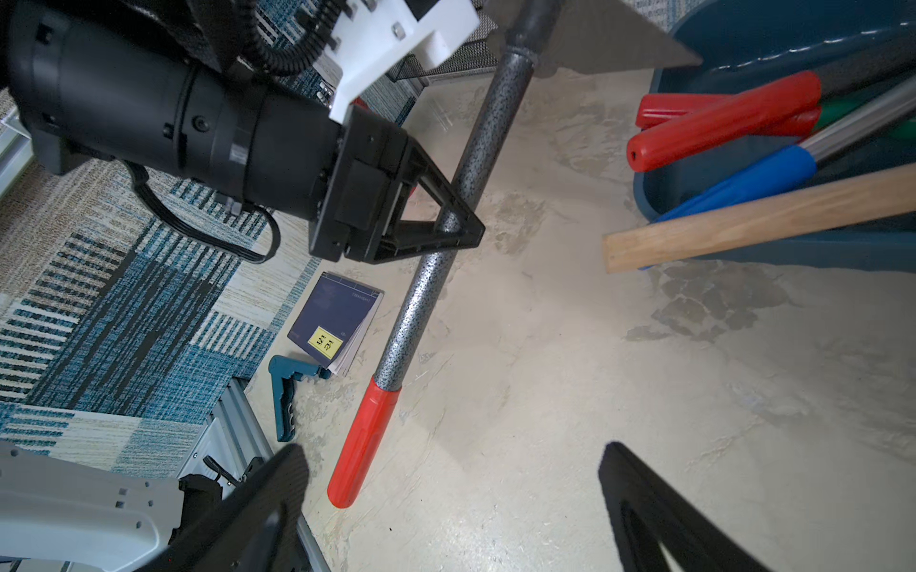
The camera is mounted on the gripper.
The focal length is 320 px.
<question>Measuring horizontal pixel position from the image's left edge, is the red grip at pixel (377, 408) farther from that edge than the speckled grey shaft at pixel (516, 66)?
a: no
b: yes</question>
<answer>a</answer>
<question>A person facing toward the camera: which side of the speckled grey shaft is the red grip on for them, right or left?
a: left
b: right</question>
<answer>b</answer>
<question>If a scanner read this picture from top to bottom, which of the speckled grey shaft or the red grip would get scanned first?
a: the red grip
b: the speckled grey shaft</question>
<answer>b</answer>
